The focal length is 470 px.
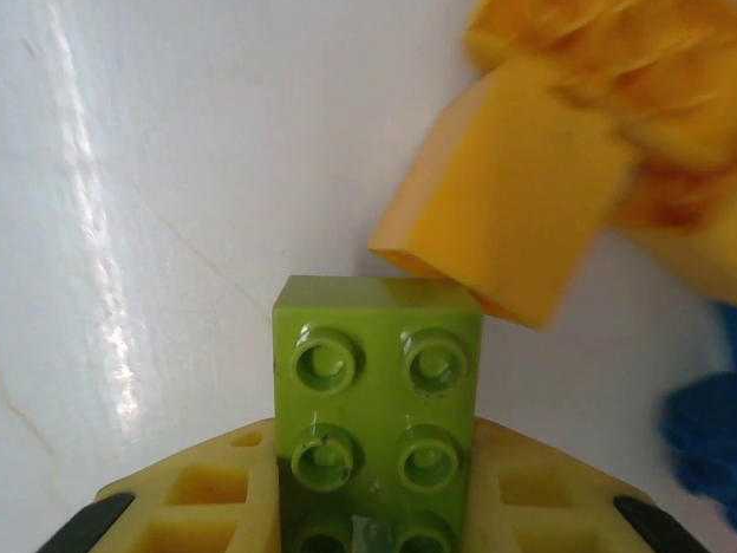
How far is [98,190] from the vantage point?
0.106 m

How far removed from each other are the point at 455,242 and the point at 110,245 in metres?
0.082

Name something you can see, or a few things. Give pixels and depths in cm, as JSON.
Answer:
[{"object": "green brick", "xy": [379, 396], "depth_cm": 7.0}, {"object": "yellow block", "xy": [509, 219], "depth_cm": 8.2}]

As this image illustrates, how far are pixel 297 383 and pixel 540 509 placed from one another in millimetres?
37

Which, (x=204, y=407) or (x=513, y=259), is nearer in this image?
(x=513, y=259)

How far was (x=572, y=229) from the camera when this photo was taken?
0.084 meters

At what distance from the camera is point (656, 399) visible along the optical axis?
0.453 feet

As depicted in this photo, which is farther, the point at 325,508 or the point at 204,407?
the point at 204,407

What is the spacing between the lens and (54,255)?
108 mm

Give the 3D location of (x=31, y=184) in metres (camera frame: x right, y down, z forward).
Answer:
(-0.077, -0.021, 0.104)

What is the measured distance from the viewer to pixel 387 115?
0.111m

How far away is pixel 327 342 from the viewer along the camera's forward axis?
6.7cm

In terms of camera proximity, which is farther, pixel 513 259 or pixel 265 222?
pixel 265 222

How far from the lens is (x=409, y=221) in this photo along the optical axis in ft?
0.280

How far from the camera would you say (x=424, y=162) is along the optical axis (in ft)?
0.329

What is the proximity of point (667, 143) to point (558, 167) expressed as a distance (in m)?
0.035

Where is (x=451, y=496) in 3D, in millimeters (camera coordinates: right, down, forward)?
(12, 33, 69)

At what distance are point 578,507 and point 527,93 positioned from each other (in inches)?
2.55
